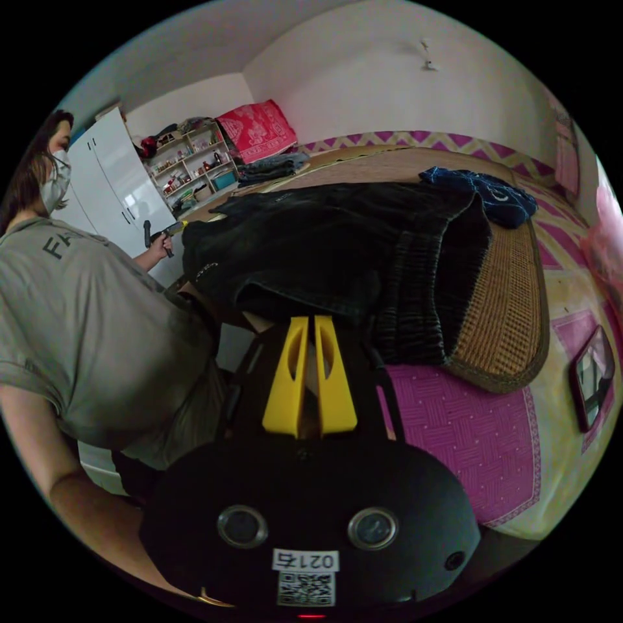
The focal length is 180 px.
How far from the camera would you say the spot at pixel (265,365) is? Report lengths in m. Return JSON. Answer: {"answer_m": 0.08}
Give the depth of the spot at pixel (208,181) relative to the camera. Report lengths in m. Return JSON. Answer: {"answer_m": 2.32}
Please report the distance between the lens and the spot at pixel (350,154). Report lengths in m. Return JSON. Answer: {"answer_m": 1.24}
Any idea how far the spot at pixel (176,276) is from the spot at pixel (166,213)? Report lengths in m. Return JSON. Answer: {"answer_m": 1.05}
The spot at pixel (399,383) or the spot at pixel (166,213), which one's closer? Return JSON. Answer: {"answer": "spot at pixel (399,383)"}
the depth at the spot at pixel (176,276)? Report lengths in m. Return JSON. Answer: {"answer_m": 2.50}
